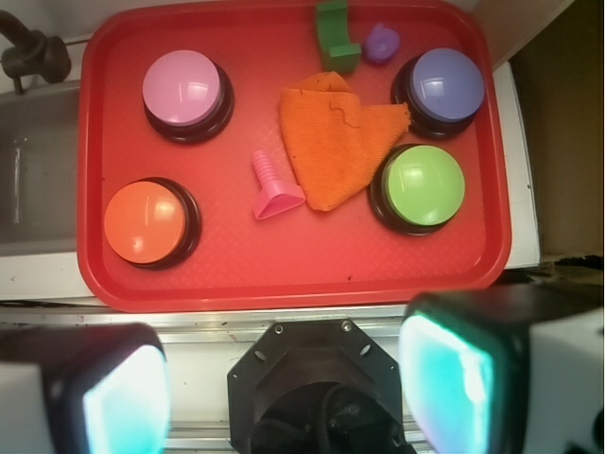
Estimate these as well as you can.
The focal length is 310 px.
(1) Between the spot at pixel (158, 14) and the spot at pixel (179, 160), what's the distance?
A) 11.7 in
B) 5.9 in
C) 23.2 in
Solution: B) 5.9 in
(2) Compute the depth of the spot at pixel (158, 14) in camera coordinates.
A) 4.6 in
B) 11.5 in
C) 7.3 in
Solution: B) 11.5 in
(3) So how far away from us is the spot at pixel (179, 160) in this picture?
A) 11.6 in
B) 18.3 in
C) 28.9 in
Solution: A) 11.6 in
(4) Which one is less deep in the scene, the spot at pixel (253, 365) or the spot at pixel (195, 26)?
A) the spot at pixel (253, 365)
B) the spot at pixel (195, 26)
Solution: A) the spot at pixel (253, 365)
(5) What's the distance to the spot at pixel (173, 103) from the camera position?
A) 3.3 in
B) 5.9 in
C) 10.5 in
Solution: C) 10.5 in
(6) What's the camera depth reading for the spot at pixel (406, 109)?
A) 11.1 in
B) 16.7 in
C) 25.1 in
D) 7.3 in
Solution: A) 11.1 in
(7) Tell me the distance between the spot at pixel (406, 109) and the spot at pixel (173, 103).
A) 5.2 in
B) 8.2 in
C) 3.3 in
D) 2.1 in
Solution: B) 8.2 in
